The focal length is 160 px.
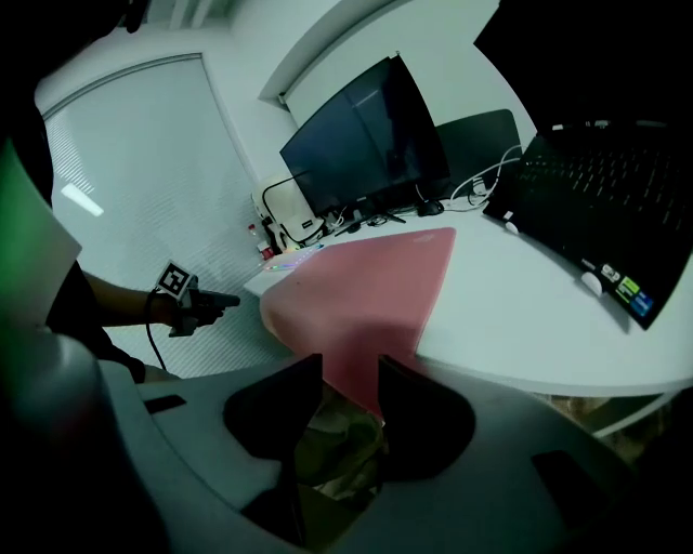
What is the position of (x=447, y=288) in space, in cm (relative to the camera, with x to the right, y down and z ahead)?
(12.6, 1.7, 18.9)

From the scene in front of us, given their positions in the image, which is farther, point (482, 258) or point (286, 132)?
point (286, 132)

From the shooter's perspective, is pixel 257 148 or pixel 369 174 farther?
pixel 257 148

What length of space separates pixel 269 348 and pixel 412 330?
0.917 meters

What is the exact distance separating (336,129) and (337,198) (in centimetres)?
26.2

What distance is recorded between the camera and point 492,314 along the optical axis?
0.430 feet

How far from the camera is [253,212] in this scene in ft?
2.516

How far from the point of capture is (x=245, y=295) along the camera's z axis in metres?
0.745

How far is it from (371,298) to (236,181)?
92.8 centimetres

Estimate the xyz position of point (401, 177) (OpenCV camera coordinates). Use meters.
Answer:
(0.159, -0.296, 0.441)

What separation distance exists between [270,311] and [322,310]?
7.22 inches

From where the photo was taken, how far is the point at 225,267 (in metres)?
0.678

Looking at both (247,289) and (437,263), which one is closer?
(437,263)

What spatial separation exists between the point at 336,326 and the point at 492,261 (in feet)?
0.779

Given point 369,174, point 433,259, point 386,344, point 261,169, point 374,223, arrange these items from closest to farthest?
point 386,344 → point 433,259 → point 369,174 → point 374,223 → point 261,169

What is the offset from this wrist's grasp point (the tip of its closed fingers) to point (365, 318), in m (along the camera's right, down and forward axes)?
(0.028, 0.002, 0.097)

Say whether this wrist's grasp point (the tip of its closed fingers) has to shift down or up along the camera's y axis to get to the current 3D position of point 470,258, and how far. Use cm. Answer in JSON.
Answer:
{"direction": "up", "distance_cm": 7.9}

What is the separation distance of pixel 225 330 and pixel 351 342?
796mm

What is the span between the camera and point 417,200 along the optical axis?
0.566m

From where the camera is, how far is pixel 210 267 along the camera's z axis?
2.057 feet

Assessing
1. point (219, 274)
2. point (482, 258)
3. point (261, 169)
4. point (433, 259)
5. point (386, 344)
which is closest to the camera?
point (386, 344)

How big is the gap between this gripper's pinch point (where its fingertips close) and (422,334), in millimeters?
95

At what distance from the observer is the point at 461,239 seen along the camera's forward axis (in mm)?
264

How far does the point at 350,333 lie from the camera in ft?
0.644

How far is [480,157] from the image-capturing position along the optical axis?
353mm

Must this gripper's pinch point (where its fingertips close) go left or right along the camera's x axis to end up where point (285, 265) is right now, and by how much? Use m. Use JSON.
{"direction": "left", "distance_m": 0.225}

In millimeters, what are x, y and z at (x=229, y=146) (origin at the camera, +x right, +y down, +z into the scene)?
(-642, -691, 620)
